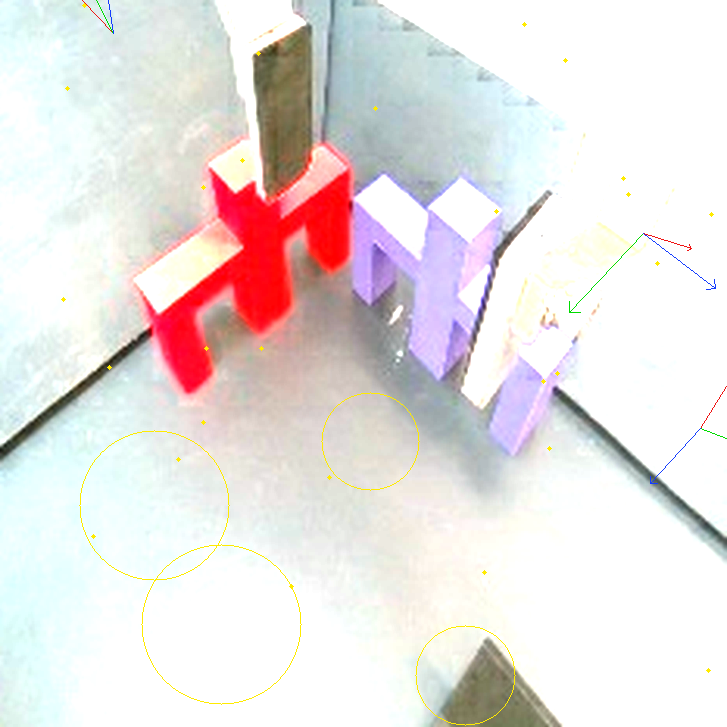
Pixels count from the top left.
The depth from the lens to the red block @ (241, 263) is 12.7 inches.
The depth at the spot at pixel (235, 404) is 13.5 inches.
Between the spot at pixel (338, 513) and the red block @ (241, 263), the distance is 5.4 inches.
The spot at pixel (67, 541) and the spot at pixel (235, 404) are 4.8 inches apart.
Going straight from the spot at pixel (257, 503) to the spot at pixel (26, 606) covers 5.5 inches.
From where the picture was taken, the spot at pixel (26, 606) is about 10.8 inches away.
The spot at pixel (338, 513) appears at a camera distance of 12.1 inches.
